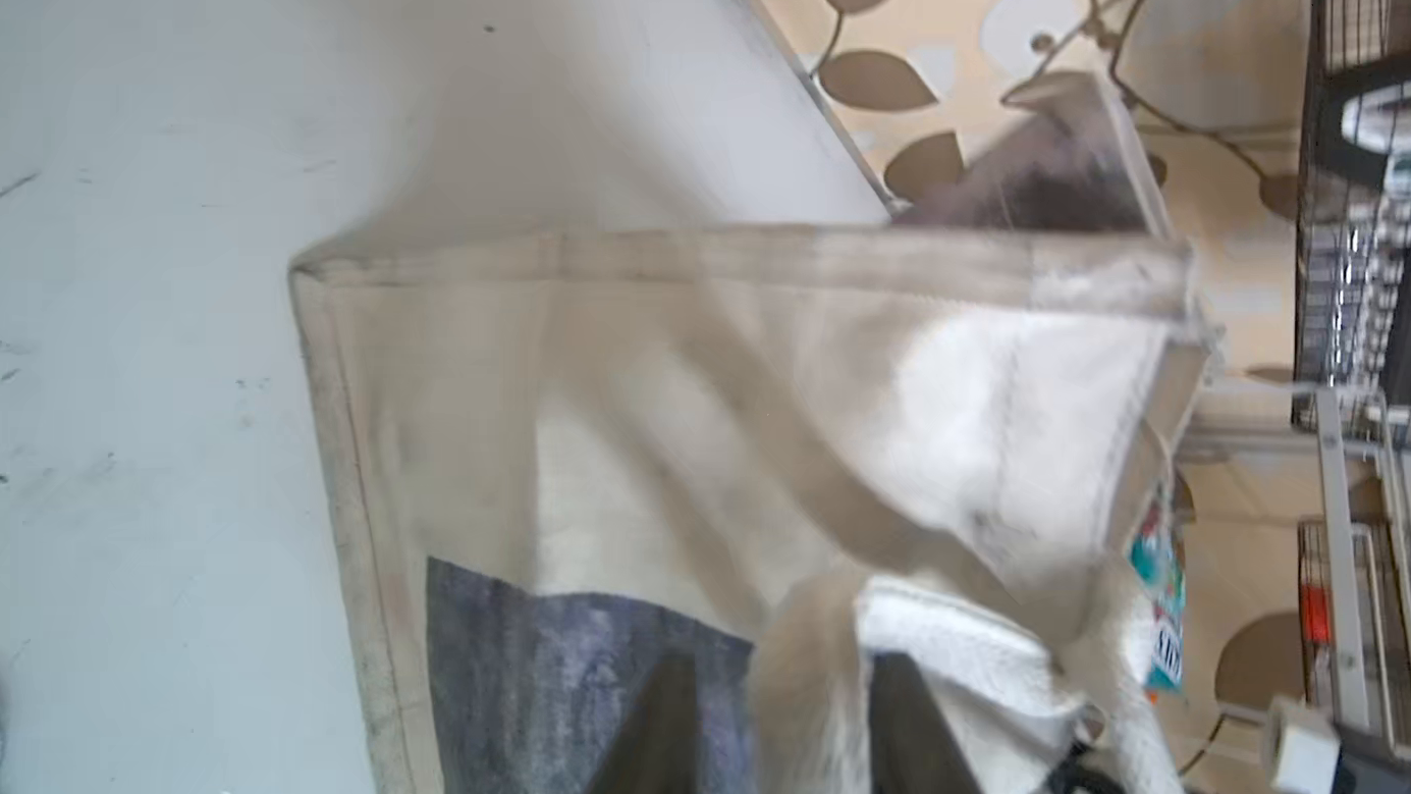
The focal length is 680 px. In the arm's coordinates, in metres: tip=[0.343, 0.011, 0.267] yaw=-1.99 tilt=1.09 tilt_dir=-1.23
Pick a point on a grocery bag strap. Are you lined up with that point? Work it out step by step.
Grocery bag strap: pixel (814, 761)
Spot straight below the gripper: (193, 553)
Error right in the picture ≈ -0.008 m, after correcting for the viewing angle (in raw pixels, the point is right of the landing spot)
Error up in the picture ≈ -0.001 m
Picture right, in the arm's axes = (cos(yaw), sin(yaw)) = (cos(-1.99), sin(-1.99)) = (-0.407, -0.913)
Picture up, in the arm's axes = (-sin(yaw), cos(yaw)) = (0.913, -0.407)
Move = error right × picture right + error up × picture up = -0.008 × (-0.407, -0.913) + (-0.001) × (0.913, -0.407) = (0.002, 0.008) m
Target = tip + move = (0.343, 0.011) + (0.002, 0.008) = (0.345, 0.019) m
Length of the move = √(0.002² + 0.008²) = 0.008 m
Lined up (within 0.02 m)? 0.008 < 0.02, so yes
